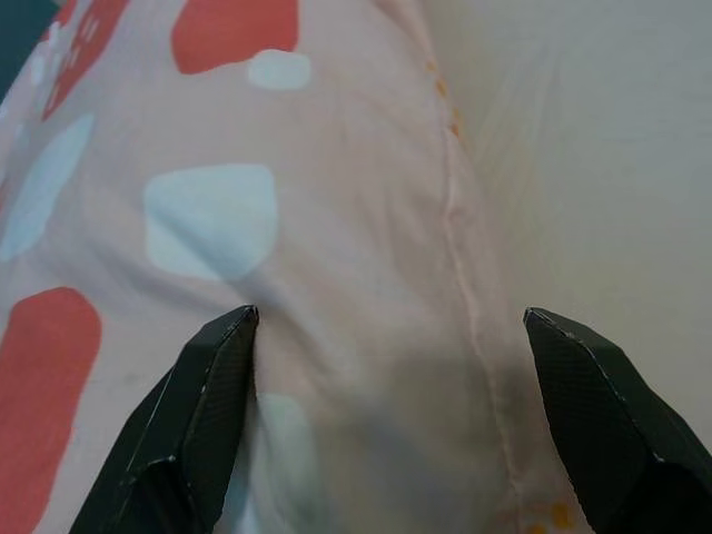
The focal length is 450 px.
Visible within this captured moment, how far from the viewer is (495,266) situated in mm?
124

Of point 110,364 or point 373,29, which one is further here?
point 373,29

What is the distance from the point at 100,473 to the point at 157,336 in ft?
0.16

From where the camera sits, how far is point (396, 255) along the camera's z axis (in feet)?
0.35

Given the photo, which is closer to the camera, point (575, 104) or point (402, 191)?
point (402, 191)

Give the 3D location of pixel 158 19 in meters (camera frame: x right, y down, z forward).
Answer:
(-0.073, -0.086, 0.158)

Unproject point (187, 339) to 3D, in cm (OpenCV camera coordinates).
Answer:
(-4.2, 2.0, 10.7)

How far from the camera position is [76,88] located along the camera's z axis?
0.564 feet

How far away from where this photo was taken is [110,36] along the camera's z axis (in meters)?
0.17

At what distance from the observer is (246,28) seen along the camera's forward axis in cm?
14.3

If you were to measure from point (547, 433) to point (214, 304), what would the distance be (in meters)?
0.08

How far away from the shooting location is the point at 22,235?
139mm

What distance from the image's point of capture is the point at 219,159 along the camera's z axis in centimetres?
11.9

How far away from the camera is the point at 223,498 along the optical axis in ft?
0.27

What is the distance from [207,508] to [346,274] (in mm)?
53

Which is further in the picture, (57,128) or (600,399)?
(57,128)

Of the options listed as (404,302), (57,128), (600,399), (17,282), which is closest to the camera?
(600,399)

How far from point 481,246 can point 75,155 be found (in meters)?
0.13

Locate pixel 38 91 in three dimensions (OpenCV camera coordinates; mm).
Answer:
(-158, -81, 214)

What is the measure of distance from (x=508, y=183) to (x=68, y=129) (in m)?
0.17

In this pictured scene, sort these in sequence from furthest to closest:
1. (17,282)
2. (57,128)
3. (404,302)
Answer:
1. (57,128)
2. (17,282)
3. (404,302)

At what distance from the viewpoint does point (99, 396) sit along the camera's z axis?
0.10 m
